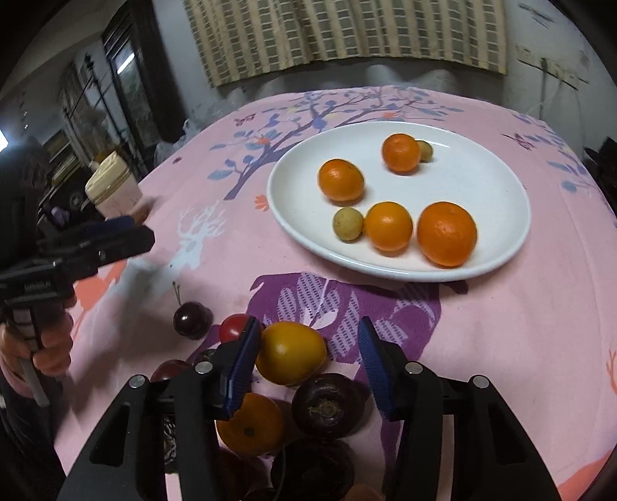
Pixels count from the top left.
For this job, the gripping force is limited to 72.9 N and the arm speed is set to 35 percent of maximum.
Prompt: Please determine how far apart the white plate located at (512, 235) and the mandarin located at (446, 235) are.
Response: Estimated: 7.0cm.

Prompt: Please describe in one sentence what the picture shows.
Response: A black gripper is positioned over a group of orange and dark fruits on a pink patterned tablecloth, with a white dish holding more fruit behind them and another gripper held by a hand at the left.

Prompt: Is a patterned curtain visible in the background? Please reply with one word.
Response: Yes

Prompt: Can you tell me whether the point at (392, 414) or the small tan fruit located at (348, 223) is closer to the camera?
Response: The nearer one is the point at (392, 414).

Prompt: For the point at (250, 157) and the mandarin located at (446, 235), whose distance to the camera is larger?
Response: The point at (250, 157), by depth.

Prompt: How far off is the white plate located at (512, 235) from whoever took this picture?
Response: About 13.3cm from the camera.

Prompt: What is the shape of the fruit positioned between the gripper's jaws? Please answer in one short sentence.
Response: The fruit is round.

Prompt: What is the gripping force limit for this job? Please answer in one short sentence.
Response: The gripping force limit is 72.9 N.

